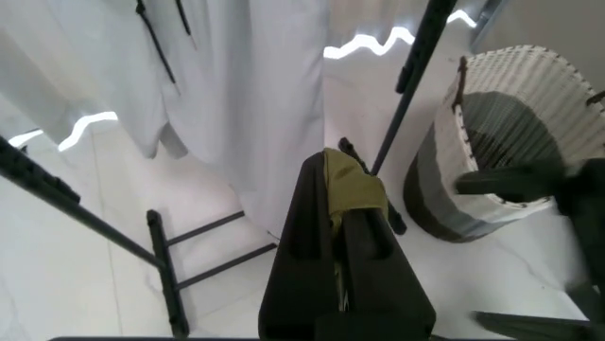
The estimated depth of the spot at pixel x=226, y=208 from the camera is 989mm.
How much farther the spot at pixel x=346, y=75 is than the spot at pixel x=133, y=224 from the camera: 404mm.
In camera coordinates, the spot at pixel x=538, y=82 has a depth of 811mm.
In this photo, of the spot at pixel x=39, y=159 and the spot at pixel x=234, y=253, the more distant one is the spot at pixel x=39, y=159.
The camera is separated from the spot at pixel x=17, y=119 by 1009mm.
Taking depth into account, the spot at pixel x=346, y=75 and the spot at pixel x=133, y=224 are 1027mm apart.
